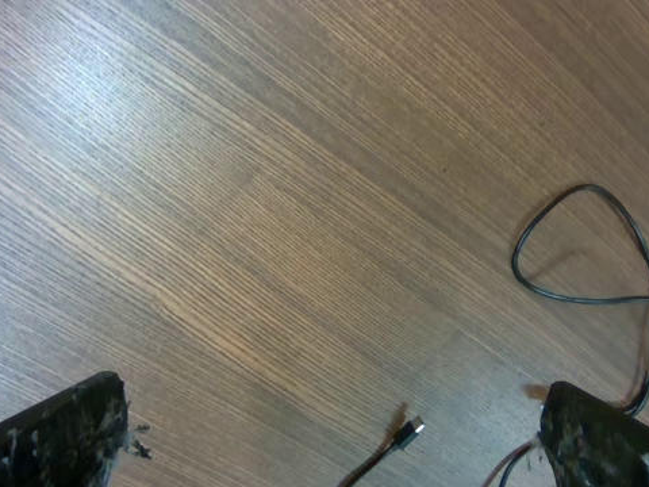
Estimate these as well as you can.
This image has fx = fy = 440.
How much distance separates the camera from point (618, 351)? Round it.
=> 12 in
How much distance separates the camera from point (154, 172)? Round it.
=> 10 in
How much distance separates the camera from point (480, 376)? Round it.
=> 12 in
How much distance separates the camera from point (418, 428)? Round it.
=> 11 in
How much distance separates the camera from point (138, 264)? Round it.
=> 10 in
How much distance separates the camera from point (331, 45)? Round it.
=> 10 in
